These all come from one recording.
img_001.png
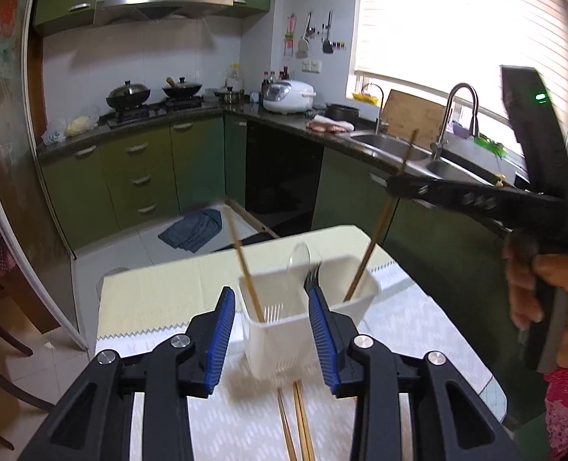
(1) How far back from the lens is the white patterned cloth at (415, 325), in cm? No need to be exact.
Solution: 39 centimetres
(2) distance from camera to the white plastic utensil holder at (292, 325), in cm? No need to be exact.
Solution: 22 centimetres
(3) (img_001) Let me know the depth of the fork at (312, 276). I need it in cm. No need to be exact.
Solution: 28 centimetres
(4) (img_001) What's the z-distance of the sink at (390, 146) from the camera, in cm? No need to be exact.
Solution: 113 centimetres
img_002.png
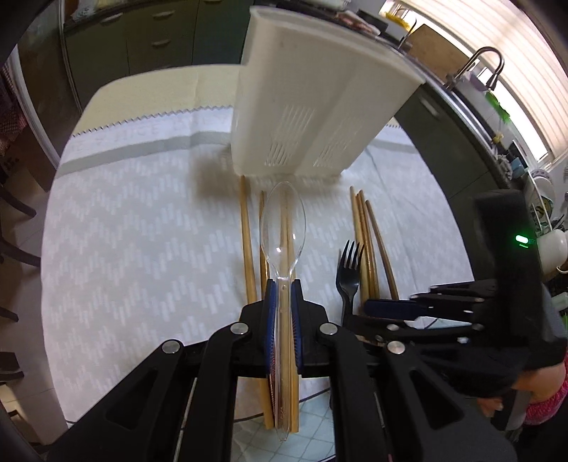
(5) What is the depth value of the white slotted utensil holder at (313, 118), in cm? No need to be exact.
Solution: 16 centimetres
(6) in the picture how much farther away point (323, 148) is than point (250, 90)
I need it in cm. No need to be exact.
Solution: 7 centimetres
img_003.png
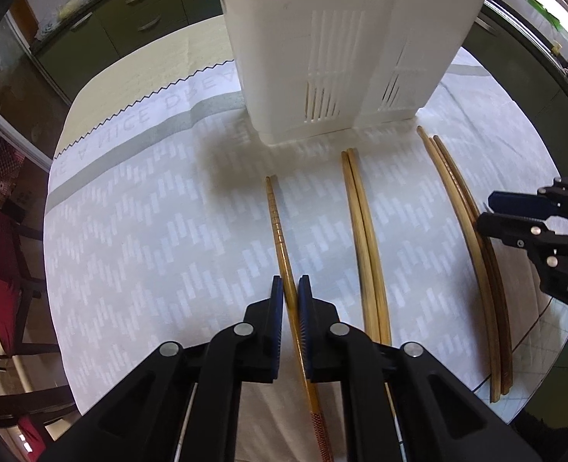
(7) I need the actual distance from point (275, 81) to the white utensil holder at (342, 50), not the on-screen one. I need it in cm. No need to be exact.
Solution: 4 centimetres
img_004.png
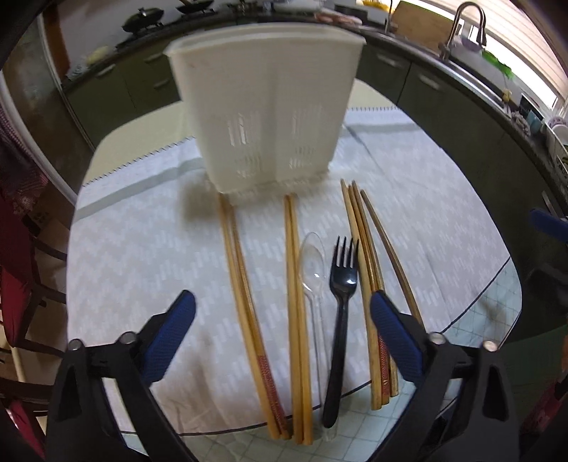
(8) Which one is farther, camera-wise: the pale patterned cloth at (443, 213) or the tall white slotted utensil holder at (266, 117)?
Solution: The pale patterned cloth
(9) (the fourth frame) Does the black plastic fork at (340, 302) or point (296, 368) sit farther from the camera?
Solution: The black plastic fork at (340, 302)
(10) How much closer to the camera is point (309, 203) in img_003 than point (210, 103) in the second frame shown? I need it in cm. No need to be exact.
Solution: 11 centimetres
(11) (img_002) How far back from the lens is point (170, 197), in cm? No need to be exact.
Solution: 19 centimetres
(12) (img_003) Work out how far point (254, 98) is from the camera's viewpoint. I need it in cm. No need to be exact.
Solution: 11 centimetres
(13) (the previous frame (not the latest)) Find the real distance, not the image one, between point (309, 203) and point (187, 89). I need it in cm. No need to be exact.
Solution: 16 centimetres
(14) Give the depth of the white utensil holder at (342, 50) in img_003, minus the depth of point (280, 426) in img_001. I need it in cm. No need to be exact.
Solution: -16 centimetres
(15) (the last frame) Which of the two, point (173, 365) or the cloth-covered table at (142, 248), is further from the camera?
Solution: The cloth-covered table at (142, 248)
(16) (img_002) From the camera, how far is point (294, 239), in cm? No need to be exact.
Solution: 14 centimetres
